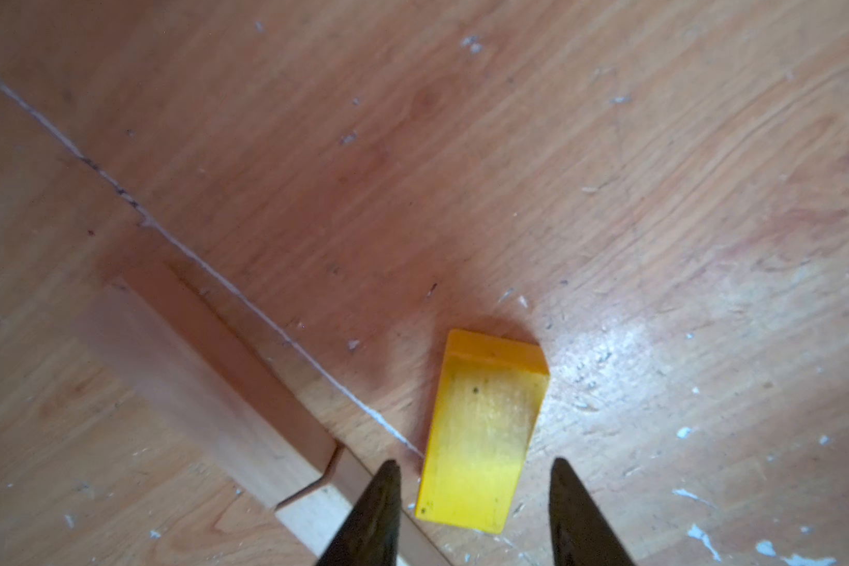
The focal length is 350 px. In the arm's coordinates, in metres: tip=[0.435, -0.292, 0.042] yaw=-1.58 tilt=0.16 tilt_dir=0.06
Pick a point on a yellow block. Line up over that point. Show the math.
Yellow block: at (483, 432)
Where the gripper would land: (474, 455)
Error right in the image ≈ 0.002 m
Error up in the image ≈ 0.008 m
Image right, in the arm's axes = (cos(yaw), sin(yaw)) = (cos(-1.58), sin(-1.58)) = (-0.009, -1.000)
Image up, in the arm's axes = (-sin(yaw), cos(yaw)) = (1.000, -0.009)
Move = error right * image right + error up * image up = 0.002 * (-0.009, -1.000) + 0.008 * (1.000, -0.009) = (0.008, -0.002) m
Goal = tip + move = (0.435, -0.292) + (0.008, -0.002) = (0.443, -0.294) m
Length of the move = sqrt(0.008^2 + (-0.002)^2) = 0.008 m
Lined up before moving (within 0.02 m)? 0.008 < 0.02, so yes
